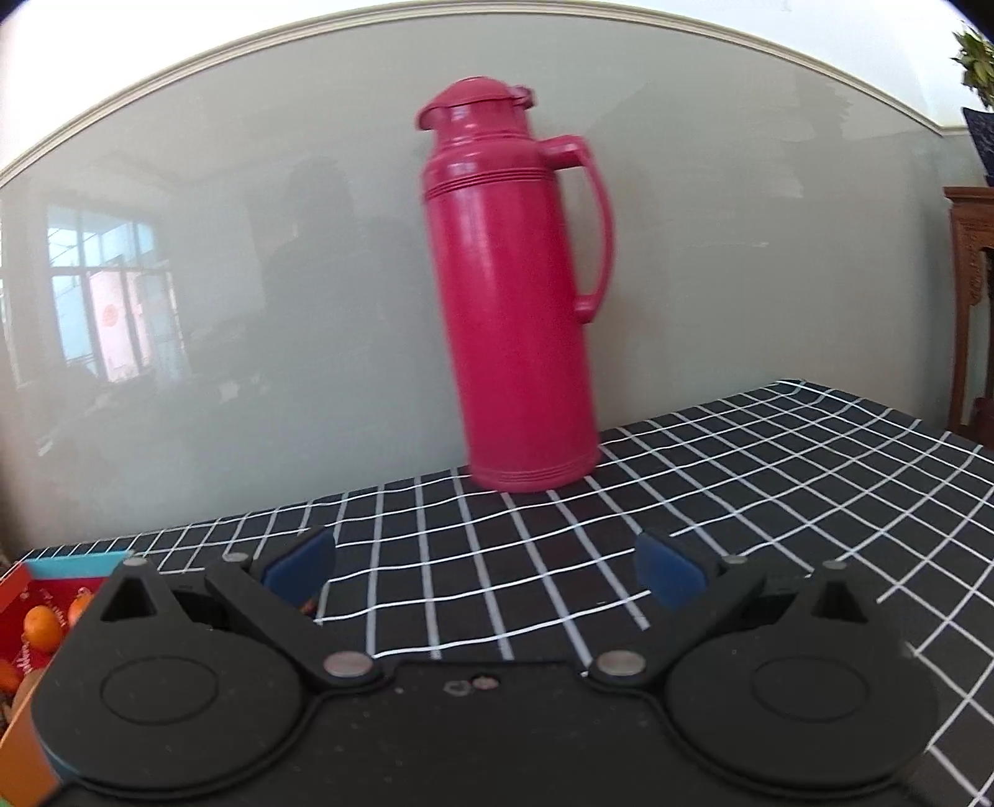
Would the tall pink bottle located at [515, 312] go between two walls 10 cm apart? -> Nope
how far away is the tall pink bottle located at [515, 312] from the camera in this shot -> Its depth is about 38.1 cm.
